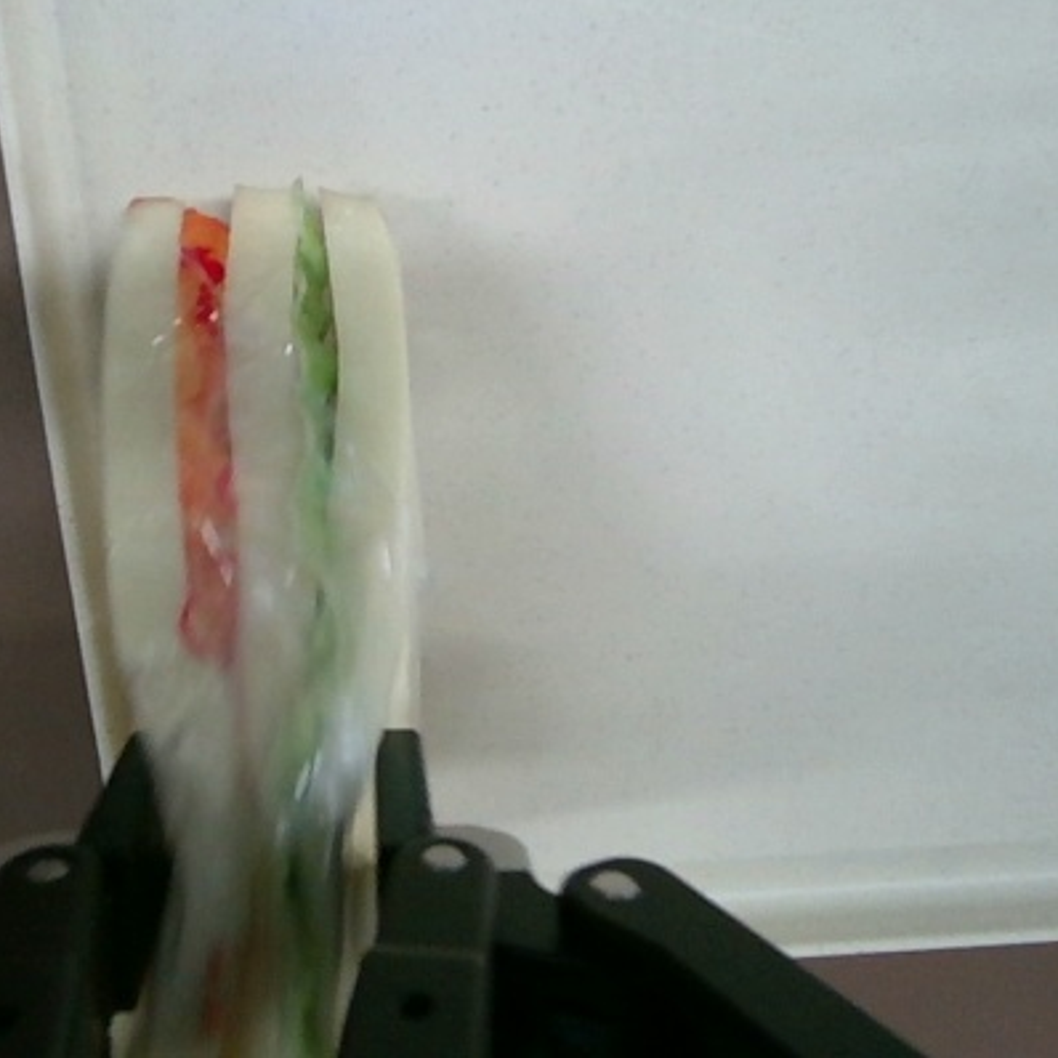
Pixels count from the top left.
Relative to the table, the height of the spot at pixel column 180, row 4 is 0.000 metres.
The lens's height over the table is 0.207 metres.
